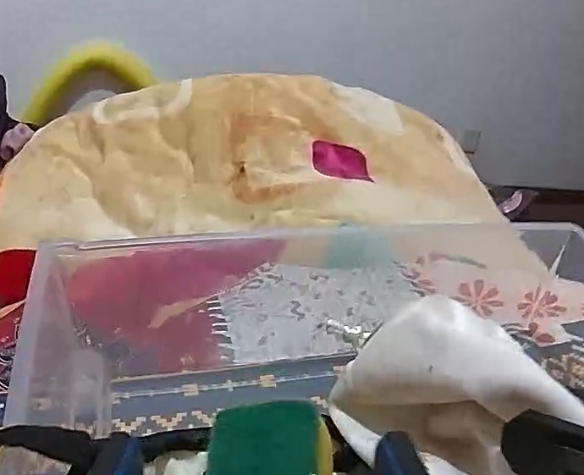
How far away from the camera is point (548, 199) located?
2079 millimetres

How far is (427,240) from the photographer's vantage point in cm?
22.8

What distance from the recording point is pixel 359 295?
9.21 inches

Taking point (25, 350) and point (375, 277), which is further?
point (375, 277)

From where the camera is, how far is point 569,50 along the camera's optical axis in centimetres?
172.4

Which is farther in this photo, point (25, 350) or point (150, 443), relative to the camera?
point (150, 443)

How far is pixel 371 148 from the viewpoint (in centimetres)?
75.5

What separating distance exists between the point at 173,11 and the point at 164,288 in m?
1.324

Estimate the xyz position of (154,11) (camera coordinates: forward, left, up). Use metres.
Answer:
(1.306, 0.363, 0.633)

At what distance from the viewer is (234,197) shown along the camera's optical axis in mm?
639

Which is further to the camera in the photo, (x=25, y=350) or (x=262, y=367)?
(x=262, y=367)

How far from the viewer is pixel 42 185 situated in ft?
1.998

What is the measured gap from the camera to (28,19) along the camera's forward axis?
119.8 centimetres

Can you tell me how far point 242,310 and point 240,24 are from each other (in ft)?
4.415

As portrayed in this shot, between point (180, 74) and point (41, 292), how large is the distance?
137.9 centimetres

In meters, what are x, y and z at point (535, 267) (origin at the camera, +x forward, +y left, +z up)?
(0.255, -0.129, -0.013)

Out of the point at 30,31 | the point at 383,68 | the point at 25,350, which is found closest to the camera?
the point at 25,350

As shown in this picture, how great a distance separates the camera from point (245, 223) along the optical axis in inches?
23.42

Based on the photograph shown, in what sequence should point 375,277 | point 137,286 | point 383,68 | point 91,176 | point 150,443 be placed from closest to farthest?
point 150,443
point 137,286
point 375,277
point 91,176
point 383,68

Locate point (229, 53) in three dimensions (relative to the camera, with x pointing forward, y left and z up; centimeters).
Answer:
(143.6, 17.2, 53.5)

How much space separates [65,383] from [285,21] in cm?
143.3

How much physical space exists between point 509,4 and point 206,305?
5.843ft

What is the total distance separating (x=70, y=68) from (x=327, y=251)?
1.320m
